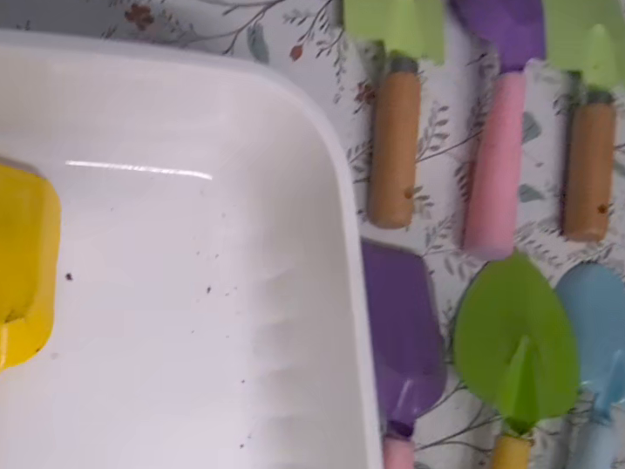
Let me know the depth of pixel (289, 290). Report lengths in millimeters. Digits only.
291

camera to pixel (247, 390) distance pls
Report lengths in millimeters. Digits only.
293

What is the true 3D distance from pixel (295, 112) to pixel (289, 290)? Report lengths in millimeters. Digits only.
78

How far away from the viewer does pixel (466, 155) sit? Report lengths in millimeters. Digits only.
408

